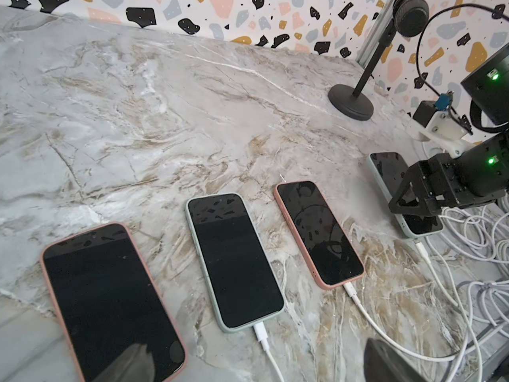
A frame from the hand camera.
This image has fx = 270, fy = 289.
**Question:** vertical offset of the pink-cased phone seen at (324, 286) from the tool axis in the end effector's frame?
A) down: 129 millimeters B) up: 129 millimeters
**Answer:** A)

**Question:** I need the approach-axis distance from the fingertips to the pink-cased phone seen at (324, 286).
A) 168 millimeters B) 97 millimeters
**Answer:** A)

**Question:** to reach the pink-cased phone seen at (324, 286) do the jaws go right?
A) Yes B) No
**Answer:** A)

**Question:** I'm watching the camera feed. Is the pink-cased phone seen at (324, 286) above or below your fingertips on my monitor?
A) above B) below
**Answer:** A)

